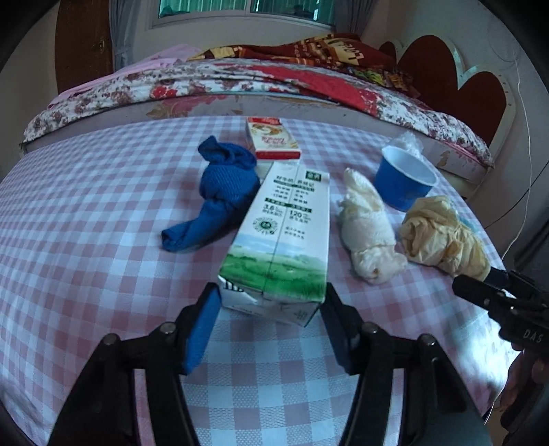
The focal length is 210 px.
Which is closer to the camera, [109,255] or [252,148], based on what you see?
[109,255]

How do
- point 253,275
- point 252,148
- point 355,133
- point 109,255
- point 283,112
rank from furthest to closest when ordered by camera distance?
point 283,112 > point 355,133 > point 252,148 > point 109,255 > point 253,275

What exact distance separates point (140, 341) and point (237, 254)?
0.221ft

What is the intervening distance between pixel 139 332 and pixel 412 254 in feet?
0.76

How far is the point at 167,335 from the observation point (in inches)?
2.78

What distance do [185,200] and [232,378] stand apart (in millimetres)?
159

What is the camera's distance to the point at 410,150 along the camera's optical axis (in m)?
0.25

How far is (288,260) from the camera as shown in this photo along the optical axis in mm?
112

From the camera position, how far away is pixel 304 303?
0.10 metres

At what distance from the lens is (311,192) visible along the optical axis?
0.15m

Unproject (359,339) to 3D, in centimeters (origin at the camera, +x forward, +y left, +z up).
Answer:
(7.0, -3.6, -4.2)

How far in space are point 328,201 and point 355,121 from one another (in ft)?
1.34

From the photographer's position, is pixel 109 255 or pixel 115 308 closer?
pixel 115 308

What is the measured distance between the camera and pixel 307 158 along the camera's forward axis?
26.6 cm

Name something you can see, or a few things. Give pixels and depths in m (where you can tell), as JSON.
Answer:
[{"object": "pink checked tablecloth", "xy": [86, 240]}, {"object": "bed", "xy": [240, 83], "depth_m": 0.363}, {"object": "blue cloth", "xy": [220, 192], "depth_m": 0.155}, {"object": "green-and-white milk carton", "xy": [278, 233], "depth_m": 0.124}, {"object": "small red-and-white carton", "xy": [273, 141], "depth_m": 0.218}]

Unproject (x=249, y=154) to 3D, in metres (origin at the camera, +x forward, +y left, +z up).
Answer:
(0.170, 0.016, 0.068)

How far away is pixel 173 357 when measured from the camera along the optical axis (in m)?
0.06

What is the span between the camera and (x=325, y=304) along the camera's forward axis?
10.4cm
